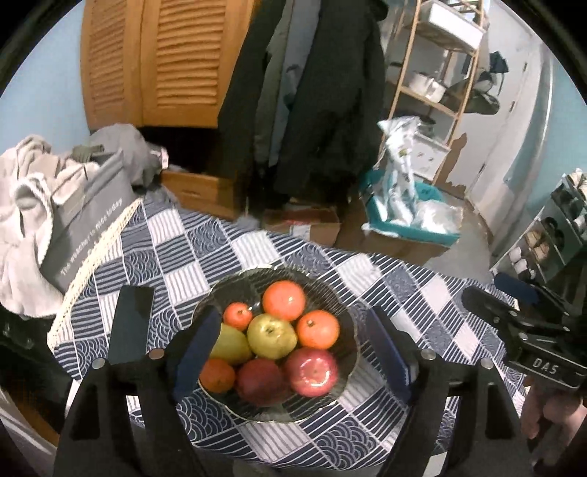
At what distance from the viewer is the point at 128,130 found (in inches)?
21.21

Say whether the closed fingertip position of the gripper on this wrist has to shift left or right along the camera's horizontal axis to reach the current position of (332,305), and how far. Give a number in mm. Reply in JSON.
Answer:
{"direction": "right", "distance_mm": 66}

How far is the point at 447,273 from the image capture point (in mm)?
1019

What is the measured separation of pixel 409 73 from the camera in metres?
0.617

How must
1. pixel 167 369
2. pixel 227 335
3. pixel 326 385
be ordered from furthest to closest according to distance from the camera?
pixel 227 335 → pixel 326 385 → pixel 167 369

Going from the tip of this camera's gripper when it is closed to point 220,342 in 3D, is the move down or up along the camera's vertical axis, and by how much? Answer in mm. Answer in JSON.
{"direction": "down", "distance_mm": 88}

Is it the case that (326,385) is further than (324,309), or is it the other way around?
(324,309)

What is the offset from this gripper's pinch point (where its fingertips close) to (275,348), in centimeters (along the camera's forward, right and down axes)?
(13.5, -2.1, 9.4)

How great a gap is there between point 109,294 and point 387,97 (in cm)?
97.8

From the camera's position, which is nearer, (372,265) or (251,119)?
(372,265)

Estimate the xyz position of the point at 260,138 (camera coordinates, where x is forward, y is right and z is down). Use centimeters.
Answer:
(56.9, -8.8, -30.3)

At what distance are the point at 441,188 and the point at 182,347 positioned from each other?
2.149 m

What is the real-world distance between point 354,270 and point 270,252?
0.166 meters

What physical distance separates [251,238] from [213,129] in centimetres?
54.2

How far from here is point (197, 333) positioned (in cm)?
9.0

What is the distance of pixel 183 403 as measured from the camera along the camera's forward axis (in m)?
0.233

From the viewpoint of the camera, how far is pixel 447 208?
60.8cm

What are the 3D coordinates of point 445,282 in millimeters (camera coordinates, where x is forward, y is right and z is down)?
(435, 359, 82)

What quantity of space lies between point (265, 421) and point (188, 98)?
2.756ft

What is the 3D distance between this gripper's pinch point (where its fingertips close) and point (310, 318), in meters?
0.200

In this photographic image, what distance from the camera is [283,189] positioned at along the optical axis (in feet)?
2.076

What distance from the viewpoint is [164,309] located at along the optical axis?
32.6 cm

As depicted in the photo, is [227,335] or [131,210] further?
[131,210]

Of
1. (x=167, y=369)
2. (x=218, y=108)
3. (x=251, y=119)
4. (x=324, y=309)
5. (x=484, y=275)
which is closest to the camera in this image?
(x=167, y=369)

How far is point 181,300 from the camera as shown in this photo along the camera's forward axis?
1.125ft

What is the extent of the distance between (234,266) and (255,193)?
1.892ft

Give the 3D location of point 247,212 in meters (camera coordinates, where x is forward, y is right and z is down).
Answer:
(0.993, -0.200, -0.155)
